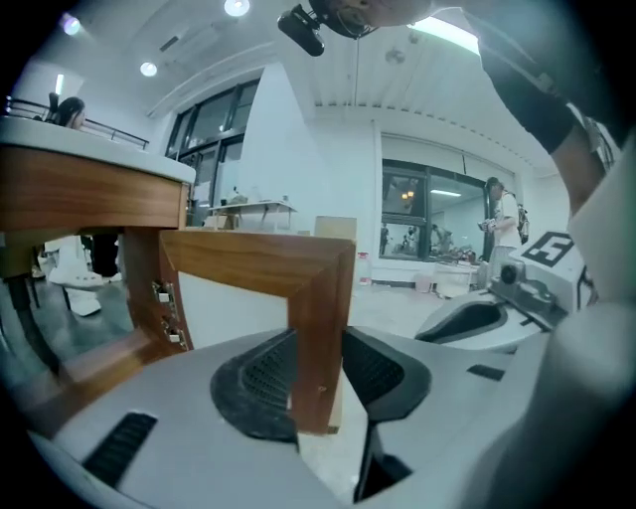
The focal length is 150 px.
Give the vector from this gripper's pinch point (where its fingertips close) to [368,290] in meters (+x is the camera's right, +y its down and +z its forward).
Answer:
(0.614, 0.458, 1.717)

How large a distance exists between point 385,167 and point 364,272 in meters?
1.83

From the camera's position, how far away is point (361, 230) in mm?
2154

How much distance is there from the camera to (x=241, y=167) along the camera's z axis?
2.33 meters

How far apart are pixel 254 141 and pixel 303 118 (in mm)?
964

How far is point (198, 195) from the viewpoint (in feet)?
9.54

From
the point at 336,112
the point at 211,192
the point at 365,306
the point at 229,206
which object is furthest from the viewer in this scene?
the point at 211,192

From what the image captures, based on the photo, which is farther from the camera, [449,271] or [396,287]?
[396,287]

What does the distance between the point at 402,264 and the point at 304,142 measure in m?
2.48

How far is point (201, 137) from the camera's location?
278.4 centimetres

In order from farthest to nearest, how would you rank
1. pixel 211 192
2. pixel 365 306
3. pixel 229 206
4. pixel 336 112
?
1. pixel 211 192
2. pixel 336 112
3. pixel 229 206
4. pixel 365 306

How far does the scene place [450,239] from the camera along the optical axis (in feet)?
6.79

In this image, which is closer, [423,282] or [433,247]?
[423,282]

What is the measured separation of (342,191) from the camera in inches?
84.82

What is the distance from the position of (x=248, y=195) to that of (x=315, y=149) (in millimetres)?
1289

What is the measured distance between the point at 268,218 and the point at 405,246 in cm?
218.2

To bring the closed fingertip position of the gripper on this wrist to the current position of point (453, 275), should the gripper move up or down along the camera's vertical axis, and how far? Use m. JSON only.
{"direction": "down", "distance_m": 0.267}

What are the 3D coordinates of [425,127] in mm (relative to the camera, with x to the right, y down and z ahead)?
(1811, -2104, 1782)

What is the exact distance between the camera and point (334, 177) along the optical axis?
2151 mm

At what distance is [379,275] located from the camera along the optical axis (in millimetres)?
2099

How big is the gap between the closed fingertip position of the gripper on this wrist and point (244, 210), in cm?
212.5

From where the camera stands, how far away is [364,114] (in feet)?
6.23

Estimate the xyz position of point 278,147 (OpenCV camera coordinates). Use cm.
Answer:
(-69.4, -176.3, 220.7)

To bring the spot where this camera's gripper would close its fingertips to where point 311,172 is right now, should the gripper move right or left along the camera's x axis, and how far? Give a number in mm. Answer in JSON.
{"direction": "left", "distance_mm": 133}

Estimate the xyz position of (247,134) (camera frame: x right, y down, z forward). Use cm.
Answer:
(-135.5, -220.6, 225.0)

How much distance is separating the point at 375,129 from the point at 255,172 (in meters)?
2.14

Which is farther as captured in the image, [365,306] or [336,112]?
[336,112]
